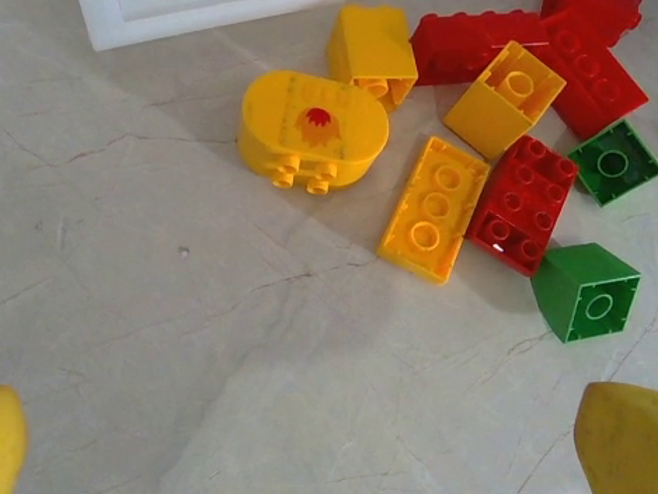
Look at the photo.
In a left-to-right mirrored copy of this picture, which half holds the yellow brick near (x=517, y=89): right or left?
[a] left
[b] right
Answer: a
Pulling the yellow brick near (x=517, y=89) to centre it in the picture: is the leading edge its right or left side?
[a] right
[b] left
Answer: b
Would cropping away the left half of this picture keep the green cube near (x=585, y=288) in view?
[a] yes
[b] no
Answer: a
